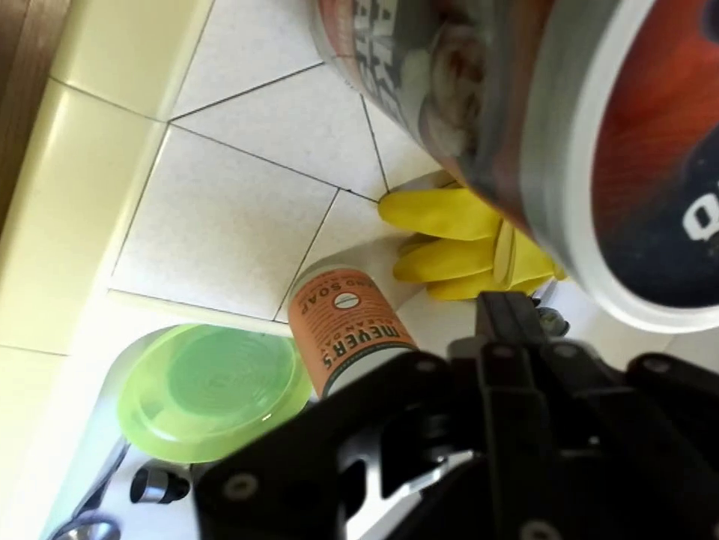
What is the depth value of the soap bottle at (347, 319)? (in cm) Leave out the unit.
32.4
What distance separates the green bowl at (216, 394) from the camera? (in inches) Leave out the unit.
22.2
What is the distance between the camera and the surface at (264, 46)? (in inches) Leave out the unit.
11.7
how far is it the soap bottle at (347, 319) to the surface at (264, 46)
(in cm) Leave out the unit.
15.7
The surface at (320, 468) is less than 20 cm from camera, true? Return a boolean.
true
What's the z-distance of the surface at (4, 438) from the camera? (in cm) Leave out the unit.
35.9
